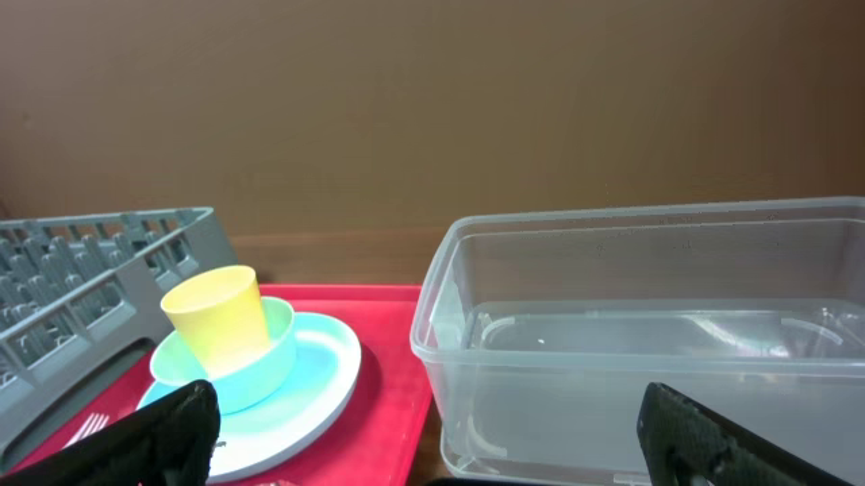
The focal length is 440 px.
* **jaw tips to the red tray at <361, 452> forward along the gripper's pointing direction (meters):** 0.141
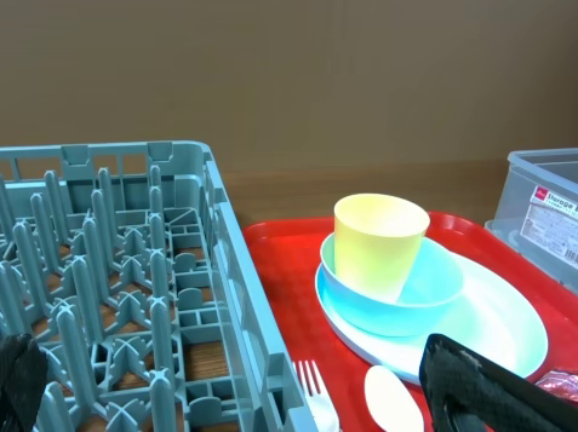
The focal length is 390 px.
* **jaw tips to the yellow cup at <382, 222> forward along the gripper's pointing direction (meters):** 0.228
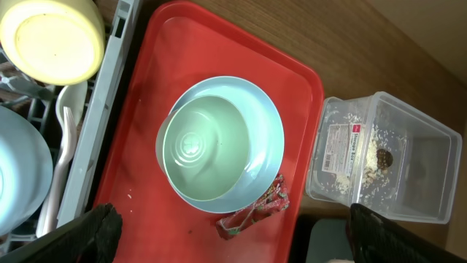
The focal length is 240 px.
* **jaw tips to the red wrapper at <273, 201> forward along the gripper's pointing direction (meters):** 0.221
